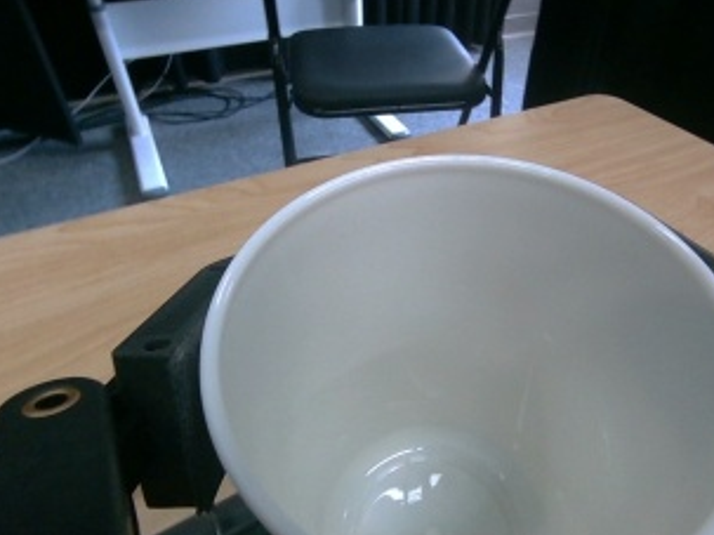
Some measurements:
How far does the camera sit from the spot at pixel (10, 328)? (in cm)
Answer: Roughly 27.7 cm.
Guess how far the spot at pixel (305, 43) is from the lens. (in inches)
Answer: Somewhere near 43.0 in.
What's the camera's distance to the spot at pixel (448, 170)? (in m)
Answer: Maybe 0.086 m.
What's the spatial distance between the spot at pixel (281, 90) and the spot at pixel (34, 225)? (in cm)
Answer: Roughly 84.7 cm in a straight line.
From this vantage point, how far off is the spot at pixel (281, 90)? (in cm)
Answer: Looks like 96.5 cm.
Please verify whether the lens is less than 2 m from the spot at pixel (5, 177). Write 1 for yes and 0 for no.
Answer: 1
